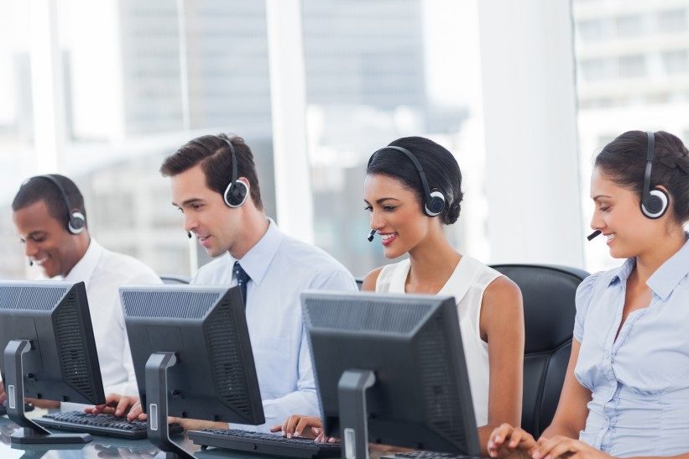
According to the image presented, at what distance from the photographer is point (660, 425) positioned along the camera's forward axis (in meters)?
3.97

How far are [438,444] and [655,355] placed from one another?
784 millimetres

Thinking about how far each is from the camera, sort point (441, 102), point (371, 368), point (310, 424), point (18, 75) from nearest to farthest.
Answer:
point (371, 368), point (310, 424), point (441, 102), point (18, 75)

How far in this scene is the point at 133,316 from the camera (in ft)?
14.4

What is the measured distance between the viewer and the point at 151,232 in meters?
9.91

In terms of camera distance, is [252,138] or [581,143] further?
[252,138]

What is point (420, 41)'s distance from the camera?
8128 mm

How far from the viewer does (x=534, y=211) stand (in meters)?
7.10

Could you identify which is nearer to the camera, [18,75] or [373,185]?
[373,185]

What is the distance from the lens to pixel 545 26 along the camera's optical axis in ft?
23.3

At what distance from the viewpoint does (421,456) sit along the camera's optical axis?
3.81 metres

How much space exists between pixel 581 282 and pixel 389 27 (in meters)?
3.75

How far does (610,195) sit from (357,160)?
4.72 meters

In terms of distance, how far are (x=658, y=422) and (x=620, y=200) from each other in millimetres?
454

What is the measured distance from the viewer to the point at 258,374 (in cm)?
544

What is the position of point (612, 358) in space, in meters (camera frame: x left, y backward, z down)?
(-0.56, -4.11, 0.27)

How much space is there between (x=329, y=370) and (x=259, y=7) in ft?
18.4

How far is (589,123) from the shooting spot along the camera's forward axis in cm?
697

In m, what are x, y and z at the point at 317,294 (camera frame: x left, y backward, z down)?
(0.05, -3.61, 0.12)

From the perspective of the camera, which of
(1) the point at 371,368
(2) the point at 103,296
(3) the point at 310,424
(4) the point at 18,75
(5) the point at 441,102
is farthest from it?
(4) the point at 18,75

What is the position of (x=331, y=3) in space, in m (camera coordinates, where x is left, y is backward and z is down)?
(0.06, -8.69, -0.99)

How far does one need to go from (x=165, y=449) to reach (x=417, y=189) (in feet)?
2.98
